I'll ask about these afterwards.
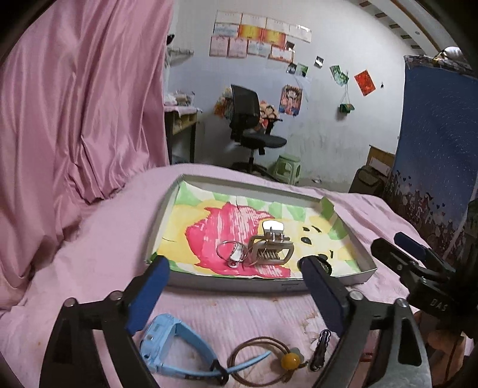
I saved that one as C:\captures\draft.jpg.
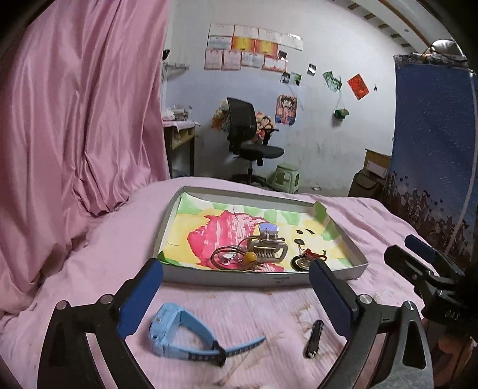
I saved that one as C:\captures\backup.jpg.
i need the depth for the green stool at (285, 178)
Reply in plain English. In this image, the depth of the green stool at (285, 178) is roughly 207.0 cm.
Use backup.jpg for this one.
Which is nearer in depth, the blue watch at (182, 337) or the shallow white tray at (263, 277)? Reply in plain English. Measured from the camera, the closer of the blue watch at (182, 337) and the shallow white tray at (263, 277) is the blue watch.
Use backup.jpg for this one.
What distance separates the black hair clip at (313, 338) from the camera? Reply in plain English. The image puts the black hair clip at (313, 338) at a depth of 15.4 cm.
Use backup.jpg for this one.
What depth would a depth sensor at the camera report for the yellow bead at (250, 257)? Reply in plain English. Relative to the camera, the yellow bead at (250, 257) sits at a depth of 24.5 cm.
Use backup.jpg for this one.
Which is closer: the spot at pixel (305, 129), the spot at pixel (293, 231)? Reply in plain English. Comparing the spot at pixel (305, 129) and the spot at pixel (293, 231), the smaller distance from the camera belongs to the spot at pixel (293, 231).
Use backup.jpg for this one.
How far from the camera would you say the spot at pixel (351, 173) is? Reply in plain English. The spot at pixel (351, 173) sits 239.3 cm from the camera.
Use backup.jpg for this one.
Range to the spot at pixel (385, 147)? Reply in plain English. Along the camera's viewing axis, the spot at pixel (385, 147) is 226.5 cm out.
